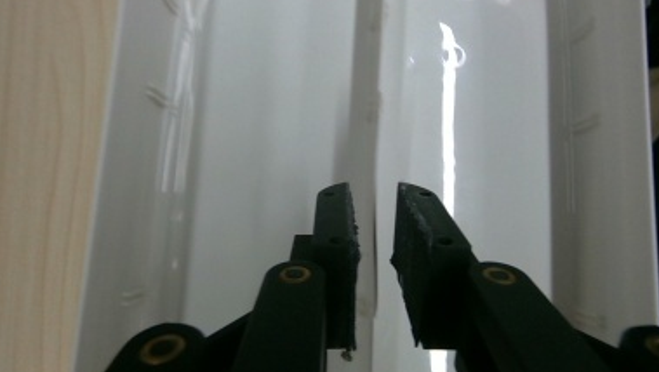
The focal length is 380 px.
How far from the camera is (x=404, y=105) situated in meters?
0.24

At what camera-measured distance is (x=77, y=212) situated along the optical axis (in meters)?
0.27

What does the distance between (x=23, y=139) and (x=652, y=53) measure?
2.055 feet

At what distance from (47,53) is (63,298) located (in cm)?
17.0

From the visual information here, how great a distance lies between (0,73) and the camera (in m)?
0.27

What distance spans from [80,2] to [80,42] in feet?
0.09

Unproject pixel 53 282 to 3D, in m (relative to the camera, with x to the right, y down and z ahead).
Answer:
(-0.191, 0.067, 0.264)

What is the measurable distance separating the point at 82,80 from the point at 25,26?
53 millimetres

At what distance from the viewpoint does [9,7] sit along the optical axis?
10.52 inches

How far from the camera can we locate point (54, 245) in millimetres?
265

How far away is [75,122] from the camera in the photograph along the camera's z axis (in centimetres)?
26.7

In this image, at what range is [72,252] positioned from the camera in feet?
0.87

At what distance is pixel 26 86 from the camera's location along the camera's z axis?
267 mm

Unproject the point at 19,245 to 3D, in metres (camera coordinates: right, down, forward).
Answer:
(-0.213, 0.041, 0.264)

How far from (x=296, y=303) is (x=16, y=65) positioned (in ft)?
1.01

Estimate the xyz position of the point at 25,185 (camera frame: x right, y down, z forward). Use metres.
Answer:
(-0.210, -0.001, 0.266)

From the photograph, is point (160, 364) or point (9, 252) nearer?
point (160, 364)

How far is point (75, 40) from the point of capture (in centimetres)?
26.7

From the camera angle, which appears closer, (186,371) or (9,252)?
(186,371)
